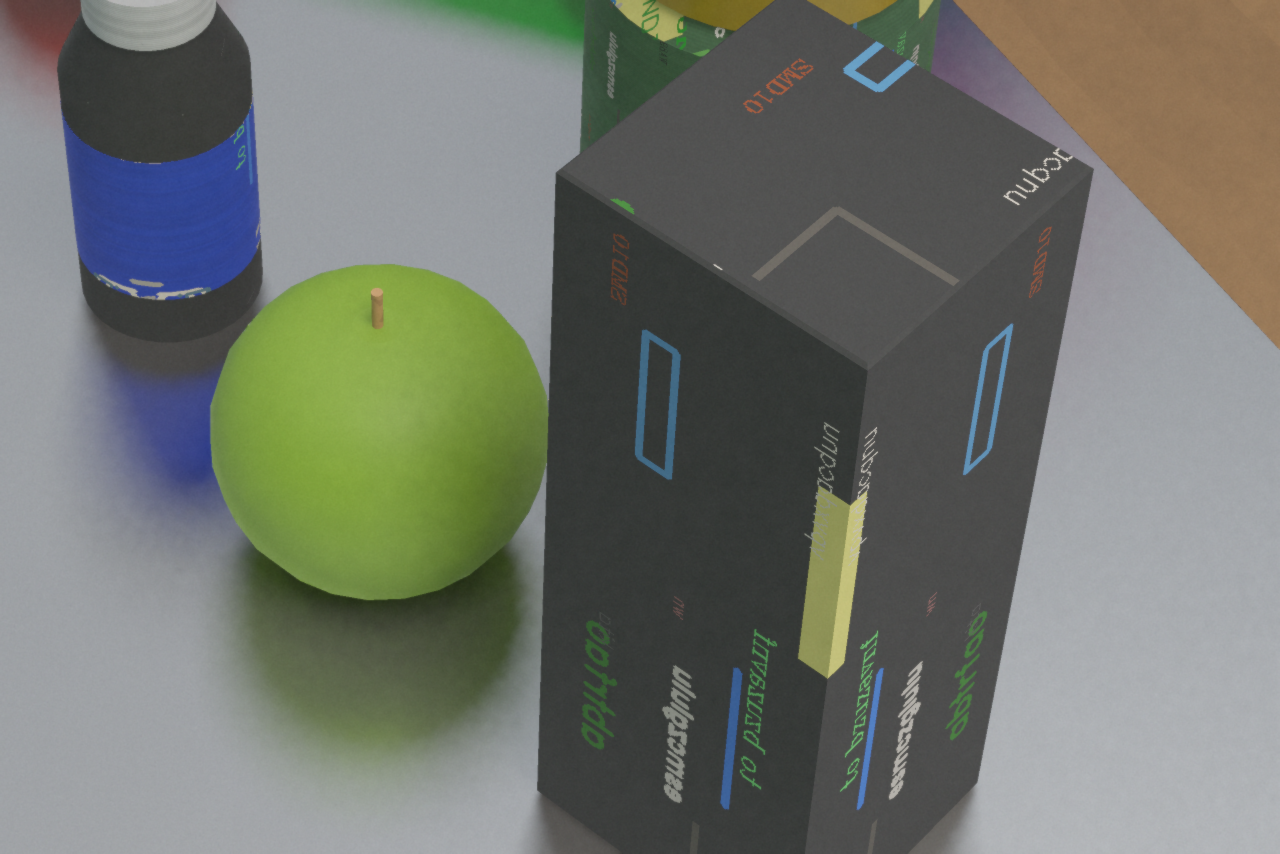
distance from camera to the box at x=792, y=444: 24.6 in
Euclidean point x=666, y=41–the box at x=792, y=444: 7.5 in
lens-to-point x=1139, y=469 distance: 32.8 in
point x=601, y=114 depth (from camera): 32.6 in
point x=666, y=41 depth estimate: 31.1 in
distance from camera to point x=949, y=800: 30.0 in
point x=549, y=299 distance from lens: 34.0 in
point x=209, y=717 z distance from camera: 30.5 in
